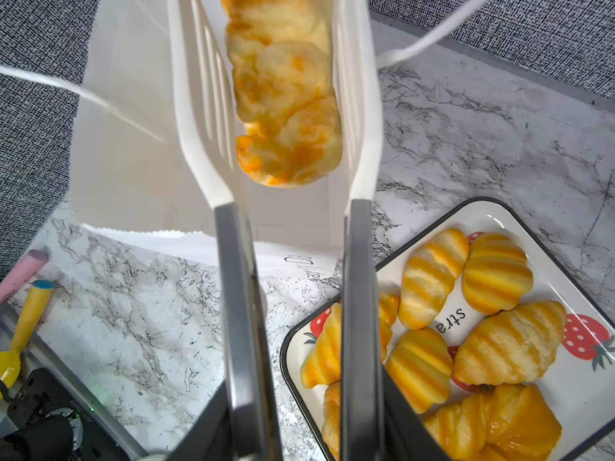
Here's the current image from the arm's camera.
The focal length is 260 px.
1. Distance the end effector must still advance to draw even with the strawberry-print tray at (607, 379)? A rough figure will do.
12 centimeters
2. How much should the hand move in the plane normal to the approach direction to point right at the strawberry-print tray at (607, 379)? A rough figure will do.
right 34 centimeters, down 20 centimeters
